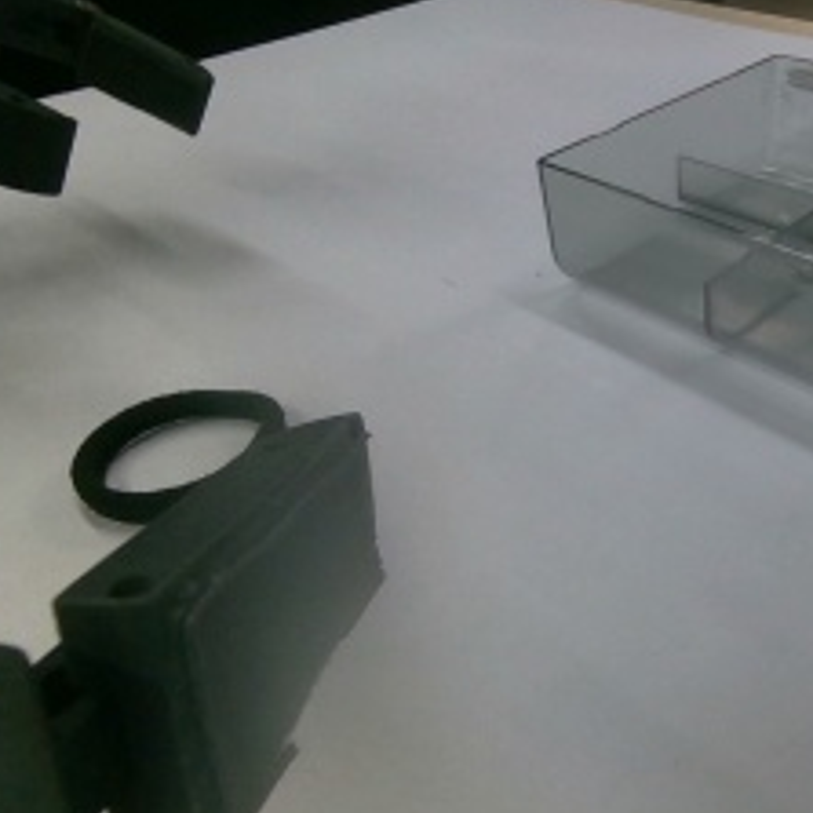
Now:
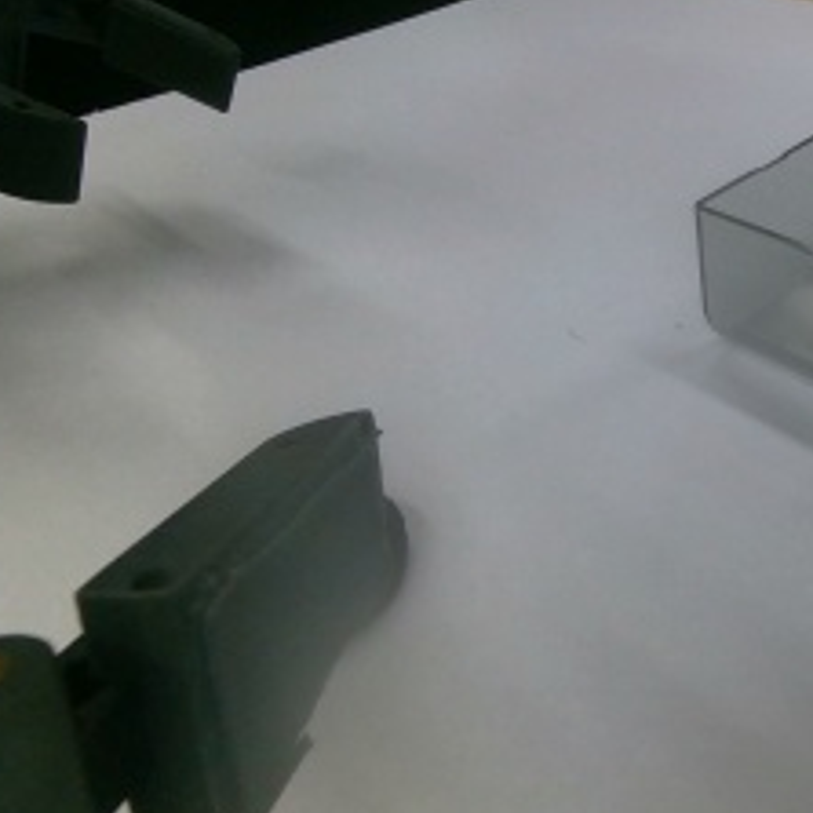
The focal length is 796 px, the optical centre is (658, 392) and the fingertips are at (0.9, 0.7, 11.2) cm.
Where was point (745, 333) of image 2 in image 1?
[594, 277]
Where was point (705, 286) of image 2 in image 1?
[552, 233]
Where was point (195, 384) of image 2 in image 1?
[142, 354]
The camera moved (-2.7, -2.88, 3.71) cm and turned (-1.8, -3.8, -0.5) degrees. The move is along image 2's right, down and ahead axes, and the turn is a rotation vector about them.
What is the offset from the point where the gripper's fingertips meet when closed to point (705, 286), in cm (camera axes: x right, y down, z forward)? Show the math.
In image 1: (552, 233)
Lens distortion: small
Without the rotation = (552, 233) rotated by (1.8, 3.8, 0.5) degrees = (606, 207)
Disparity in x = 606 - 705 = -99 px
Pixels from centre = 606 - 658 = -52 px
Depth = (focal length * move right - pixels from centre * move ahead) / disparity = (796 * (-2.7) - (-52) * 3.71) / (-99) = (-2149.2 - (-192.92)) / (-99) = -1956.28 / (-99) = 19.8 cm
Right of the camera = (x - centre x) * depth / focal length = (705 - 658) * 19.8 / 796 = 1.2 cm
Down from the camera = (y - centre y) * depth / focal length = (286 - 392) * 19.8 / 796 = -2.6 cm
Offset = (right, down, depth) - fingertips = (1.2, -2.6, 19.8) - (0.9, 0.7, 11.2) = (0.3, -3.3, 8.6) cm
Would closing now pinch that exact spot? no
